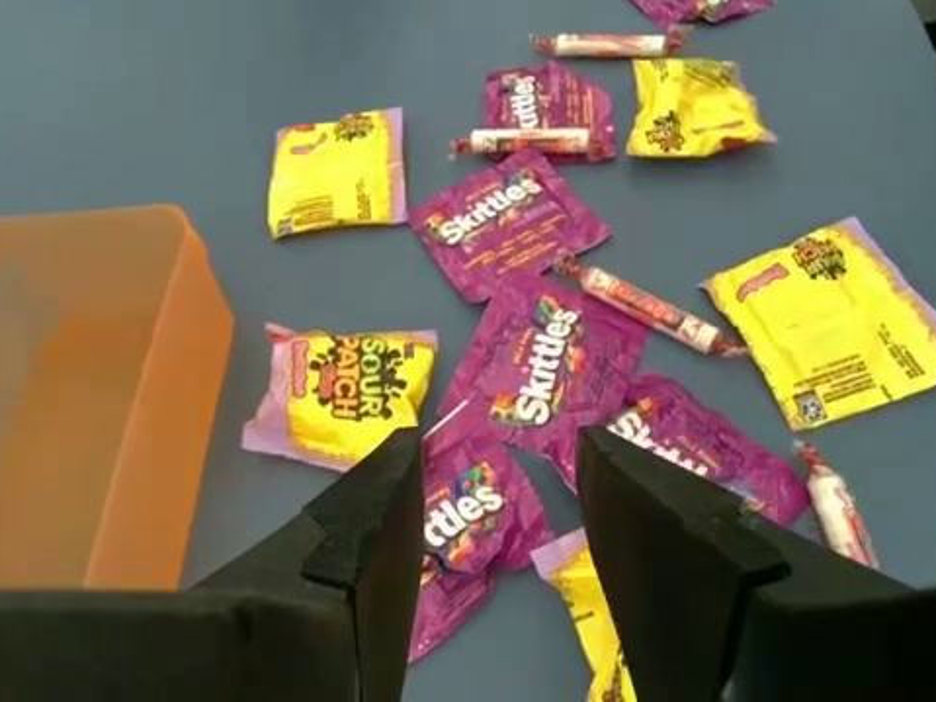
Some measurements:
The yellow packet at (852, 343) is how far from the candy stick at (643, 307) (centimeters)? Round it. approx 9 centimeters
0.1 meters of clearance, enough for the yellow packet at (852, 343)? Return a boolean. True
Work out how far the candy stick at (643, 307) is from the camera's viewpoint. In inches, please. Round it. The candy stick at (643, 307) sits about 11 inches away.
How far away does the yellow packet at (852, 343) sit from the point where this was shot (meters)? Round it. Maybe 0.26 meters.
